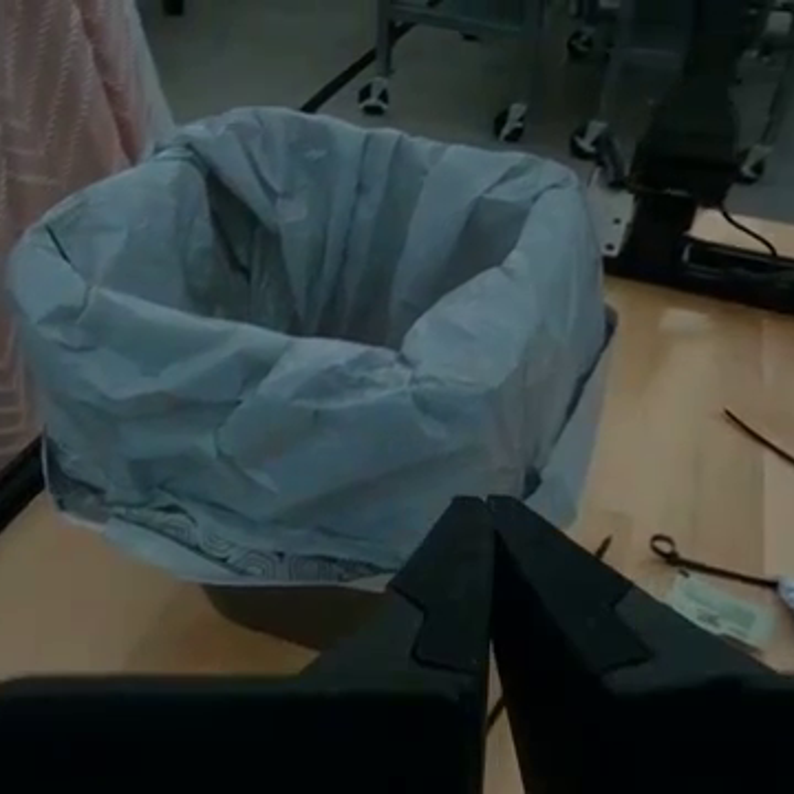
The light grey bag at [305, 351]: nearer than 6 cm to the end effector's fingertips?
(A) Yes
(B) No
B
